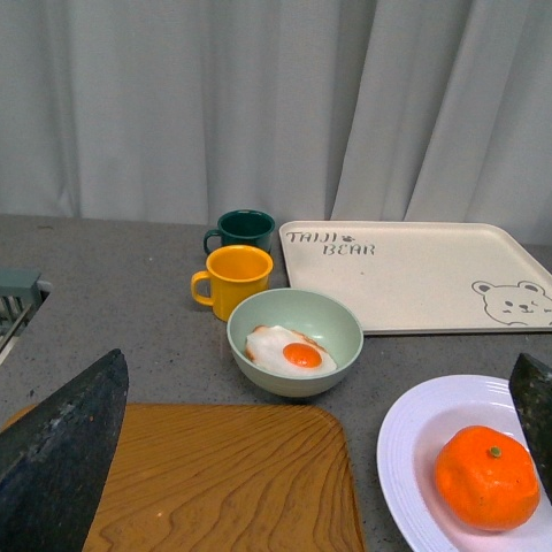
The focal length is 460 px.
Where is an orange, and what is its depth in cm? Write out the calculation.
Location: (487, 482)
Edges: (461, 520), (515, 439)
Span in the image = sqrt((515 - 461)**2 + (520 - 439)**2) = 97 px
True span ~ 7.5 cm
Distance = focal length * true span / span in the image = 460 * 7.5 / 97 = 35.6 cm
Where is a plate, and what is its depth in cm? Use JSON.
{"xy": [407, 276], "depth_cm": 64.9}
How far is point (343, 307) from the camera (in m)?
0.49
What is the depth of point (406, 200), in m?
0.75
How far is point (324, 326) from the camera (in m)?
0.50
